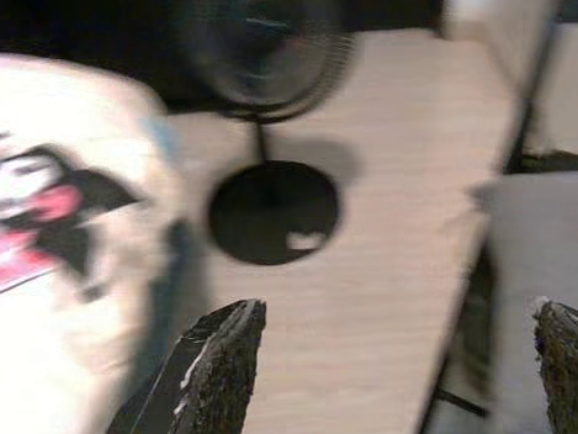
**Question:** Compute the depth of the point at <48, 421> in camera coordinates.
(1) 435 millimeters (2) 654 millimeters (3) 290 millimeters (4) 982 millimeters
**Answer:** 1

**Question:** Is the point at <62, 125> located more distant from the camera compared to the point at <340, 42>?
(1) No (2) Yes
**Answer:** 1

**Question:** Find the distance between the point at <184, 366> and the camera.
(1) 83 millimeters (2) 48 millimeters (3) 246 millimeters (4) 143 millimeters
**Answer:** 1

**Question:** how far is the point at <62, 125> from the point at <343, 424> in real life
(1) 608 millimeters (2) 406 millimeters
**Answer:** 1

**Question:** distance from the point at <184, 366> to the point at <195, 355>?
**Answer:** 3 millimeters

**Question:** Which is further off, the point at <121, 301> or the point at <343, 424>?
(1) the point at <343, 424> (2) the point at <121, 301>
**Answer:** 1

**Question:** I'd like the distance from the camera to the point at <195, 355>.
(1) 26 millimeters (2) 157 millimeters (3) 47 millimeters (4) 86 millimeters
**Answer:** 4

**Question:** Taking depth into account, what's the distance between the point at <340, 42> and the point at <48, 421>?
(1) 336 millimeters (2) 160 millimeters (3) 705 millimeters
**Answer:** 3

